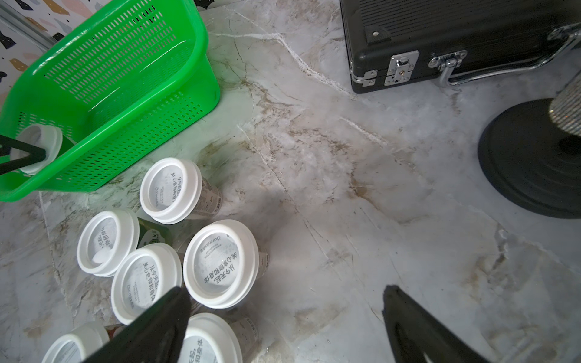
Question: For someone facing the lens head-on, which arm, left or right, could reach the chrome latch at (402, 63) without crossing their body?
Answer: Left.

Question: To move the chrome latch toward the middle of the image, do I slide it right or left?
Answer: Left.

